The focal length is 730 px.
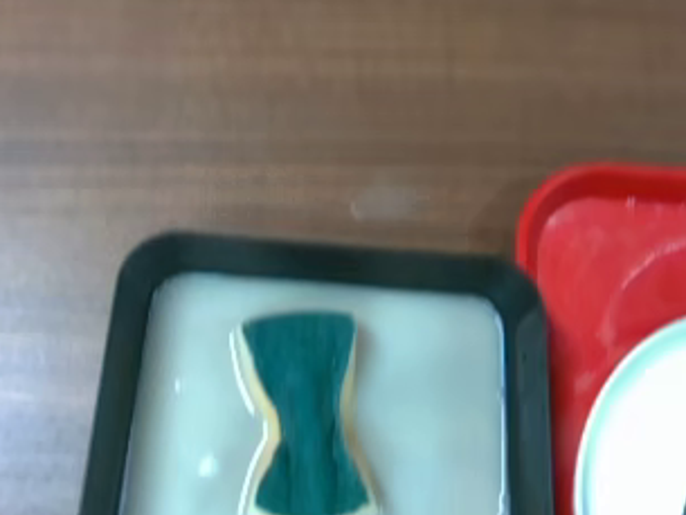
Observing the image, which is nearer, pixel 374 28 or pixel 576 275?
pixel 576 275

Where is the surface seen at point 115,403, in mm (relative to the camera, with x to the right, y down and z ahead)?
(-98, 62, 312)

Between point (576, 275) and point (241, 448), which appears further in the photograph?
point (576, 275)

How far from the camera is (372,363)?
347mm

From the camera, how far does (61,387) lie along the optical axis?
33.7 centimetres

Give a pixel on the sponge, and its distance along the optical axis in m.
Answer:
[304, 419], 0.310 m

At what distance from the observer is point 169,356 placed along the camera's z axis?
34.1 centimetres

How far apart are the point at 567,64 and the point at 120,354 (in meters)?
0.29

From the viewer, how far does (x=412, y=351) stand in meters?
0.35

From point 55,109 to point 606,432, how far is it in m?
0.32

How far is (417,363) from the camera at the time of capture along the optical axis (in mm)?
348

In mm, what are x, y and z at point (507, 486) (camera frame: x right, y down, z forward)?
(73, 102, 331)

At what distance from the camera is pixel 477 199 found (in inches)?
15.12

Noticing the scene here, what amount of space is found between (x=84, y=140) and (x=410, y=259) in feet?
0.61

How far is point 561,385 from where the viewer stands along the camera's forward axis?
349mm

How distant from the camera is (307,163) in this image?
15.17 inches

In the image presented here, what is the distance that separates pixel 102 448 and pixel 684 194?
0.31m

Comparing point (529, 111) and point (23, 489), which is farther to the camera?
point (529, 111)
